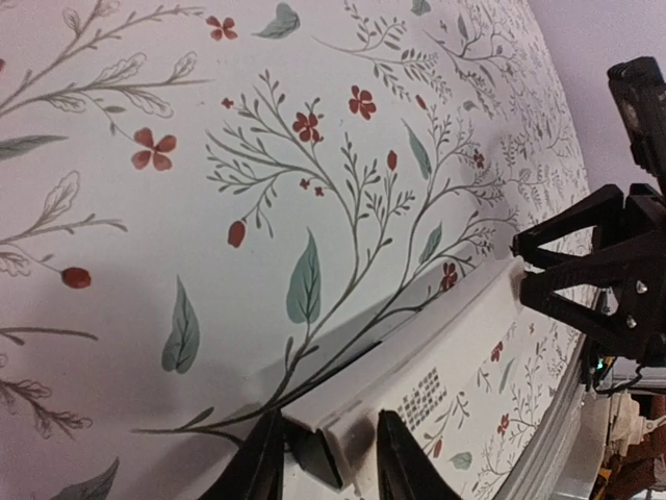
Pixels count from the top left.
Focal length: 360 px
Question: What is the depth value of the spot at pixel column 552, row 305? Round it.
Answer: 15 centimeters

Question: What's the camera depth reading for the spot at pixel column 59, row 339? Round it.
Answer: 7 centimeters

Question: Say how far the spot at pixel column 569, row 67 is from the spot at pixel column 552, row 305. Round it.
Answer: 57 centimeters

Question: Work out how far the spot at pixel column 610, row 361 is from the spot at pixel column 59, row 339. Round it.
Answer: 69 centimeters

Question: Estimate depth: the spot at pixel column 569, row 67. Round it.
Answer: 48 centimeters

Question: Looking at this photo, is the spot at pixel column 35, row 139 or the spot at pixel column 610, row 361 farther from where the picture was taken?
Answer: the spot at pixel column 610, row 361

